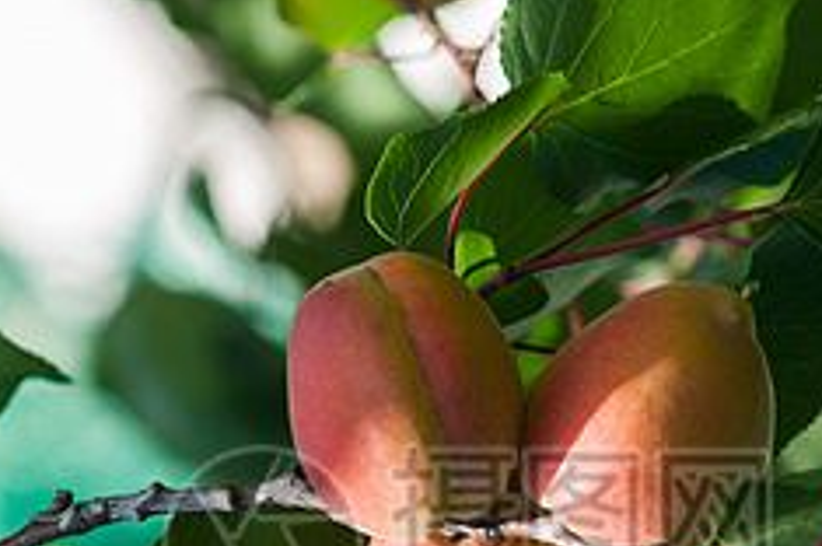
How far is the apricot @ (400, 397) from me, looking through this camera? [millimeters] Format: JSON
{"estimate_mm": 401}
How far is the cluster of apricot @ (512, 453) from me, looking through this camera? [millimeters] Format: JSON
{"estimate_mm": 424}
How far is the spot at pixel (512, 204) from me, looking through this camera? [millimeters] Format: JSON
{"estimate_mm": 469}
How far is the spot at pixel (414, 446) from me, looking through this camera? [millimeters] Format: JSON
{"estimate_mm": 404}
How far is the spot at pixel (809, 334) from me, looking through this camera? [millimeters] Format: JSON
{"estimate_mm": 456}
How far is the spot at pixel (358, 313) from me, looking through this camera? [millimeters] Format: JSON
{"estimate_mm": 406}
